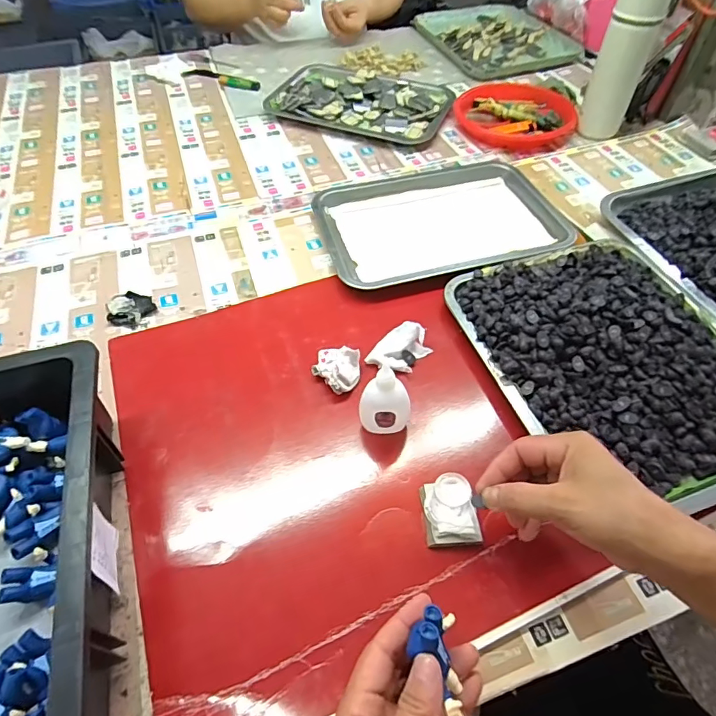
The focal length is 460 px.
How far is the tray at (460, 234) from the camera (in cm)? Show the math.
Edges: (324, 245), (546, 201)
Physical size ≈ 31.1 cm
Apparent size = √((546 - 324)² + (245 - 201)²) = 226 px
Distance = focal length × physical size / apparent size = 460 × 31.1 / 226 = 63.3 cm
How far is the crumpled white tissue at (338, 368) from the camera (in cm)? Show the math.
Edges: (339, 348), (339, 395)
Physical size ≈ 4.9 cm
Apparent size = 395 - 348 = 47 px
Distance = focal length × physical size / apparent size = 460 × 4.9 / 47 = 48.0 cm
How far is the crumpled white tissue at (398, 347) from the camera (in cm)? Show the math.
Edges: (371, 365), (418, 322)
Physical size ≈ 6.7 cm
Apparent size = √((418 - 371)² + (365 - 322)²) = 64 px
Distance = focal length × physical size / apparent size = 460 × 6.7 / 64 = 48.2 cm
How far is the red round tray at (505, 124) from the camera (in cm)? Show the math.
Edges: (452, 108), (577, 124)
Physical size ≈ 22.2 cm
Apparent size = √((577 - 452)² + (124 - 108)²) = 126 px
Distance = focal length × physical size / apparent size = 460 × 22.2 / 126 = 81.0 cm
